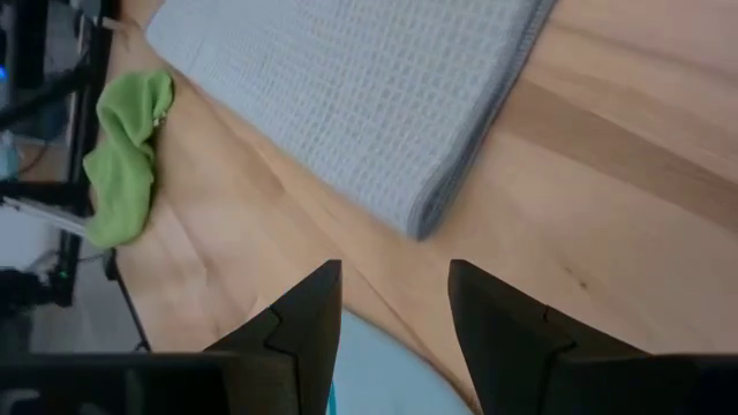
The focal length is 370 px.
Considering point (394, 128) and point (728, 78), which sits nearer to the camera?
point (728, 78)

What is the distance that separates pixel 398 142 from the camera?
8.44 inches

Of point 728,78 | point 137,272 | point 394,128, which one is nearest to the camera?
point 728,78

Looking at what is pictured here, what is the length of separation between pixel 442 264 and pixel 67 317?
3.036ft

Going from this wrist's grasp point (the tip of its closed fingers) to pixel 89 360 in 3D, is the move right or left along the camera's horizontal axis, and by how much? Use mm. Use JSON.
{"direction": "left", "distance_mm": 37}

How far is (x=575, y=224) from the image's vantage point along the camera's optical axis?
156mm

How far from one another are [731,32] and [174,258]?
467 millimetres

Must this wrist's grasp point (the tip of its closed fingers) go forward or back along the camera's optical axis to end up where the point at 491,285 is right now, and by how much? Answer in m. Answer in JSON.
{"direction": "back", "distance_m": 0.022}

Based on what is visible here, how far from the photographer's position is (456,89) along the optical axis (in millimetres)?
190

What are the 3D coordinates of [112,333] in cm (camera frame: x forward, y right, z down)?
(58.5, -39.9, 19.5)

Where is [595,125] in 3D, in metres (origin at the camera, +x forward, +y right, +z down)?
(0.150, 0.094, -0.035)

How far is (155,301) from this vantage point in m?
0.470

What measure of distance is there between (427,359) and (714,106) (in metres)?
0.165

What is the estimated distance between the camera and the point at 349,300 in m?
0.244

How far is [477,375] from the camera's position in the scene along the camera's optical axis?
87 millimetres

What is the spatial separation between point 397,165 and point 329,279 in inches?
5.27

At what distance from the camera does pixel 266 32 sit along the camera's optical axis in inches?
11.50

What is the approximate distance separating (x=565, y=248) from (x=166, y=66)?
17.69 inches

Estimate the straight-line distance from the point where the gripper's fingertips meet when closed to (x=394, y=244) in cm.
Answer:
10.9

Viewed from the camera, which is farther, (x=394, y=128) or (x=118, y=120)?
(x=118, y=120)

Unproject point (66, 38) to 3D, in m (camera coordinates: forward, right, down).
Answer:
(0.835, -0.674, -0.388)

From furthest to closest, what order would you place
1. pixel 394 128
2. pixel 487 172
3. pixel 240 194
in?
pixel 240 194 > pixel 394 128 > pixel 487 172

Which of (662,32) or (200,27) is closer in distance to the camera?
(662,32)

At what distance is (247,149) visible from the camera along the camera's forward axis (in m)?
0.319

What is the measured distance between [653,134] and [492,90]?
6.7 cm

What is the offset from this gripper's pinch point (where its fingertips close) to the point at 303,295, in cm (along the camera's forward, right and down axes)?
(-3.0, -2.4, 0.0)

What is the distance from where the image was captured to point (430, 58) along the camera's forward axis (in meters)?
0.199
